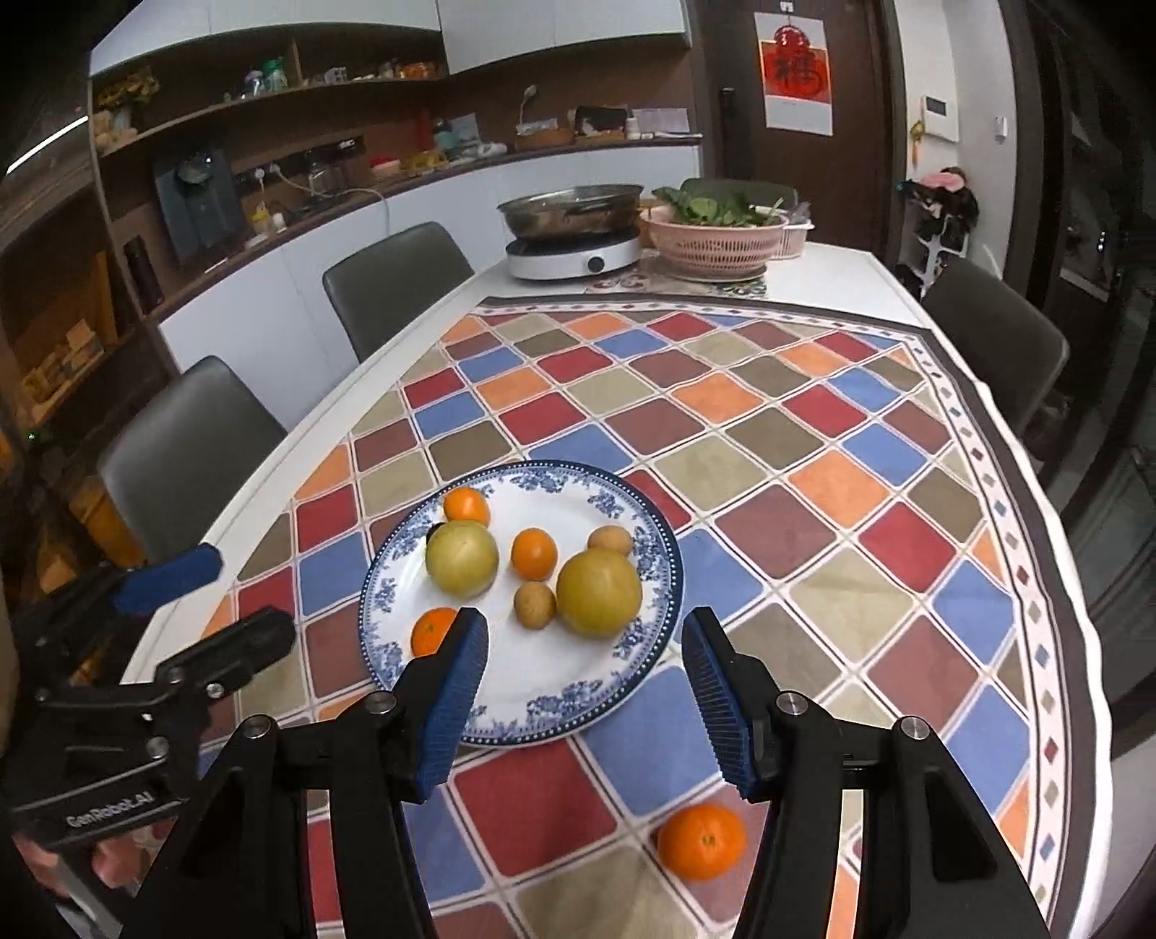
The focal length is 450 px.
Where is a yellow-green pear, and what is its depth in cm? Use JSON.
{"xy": [598, 594], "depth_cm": 23.2}
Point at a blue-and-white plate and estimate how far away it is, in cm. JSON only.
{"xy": [578, 708], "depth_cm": 21.6}
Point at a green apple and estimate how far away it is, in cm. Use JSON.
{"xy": [462, 557], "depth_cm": 26.3}
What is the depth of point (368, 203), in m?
1.02
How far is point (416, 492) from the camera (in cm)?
37.6
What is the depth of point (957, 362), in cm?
43.2
